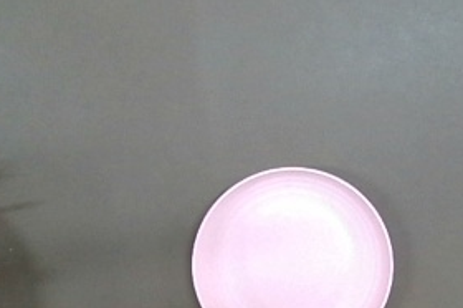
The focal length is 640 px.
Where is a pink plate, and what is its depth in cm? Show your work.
Position in the image: (291, 267)
Endpoints: (192, 265), (392, 265)
Apparent size = 392 - 192 = 200 px
Actual size ~ 19.8 cm
Depth = focal length * actual size / apparent size = 640 * 19.8 / 200 = 63.4 cm
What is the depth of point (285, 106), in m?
0.635
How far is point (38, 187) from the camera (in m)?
0.638
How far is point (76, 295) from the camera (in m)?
0.654
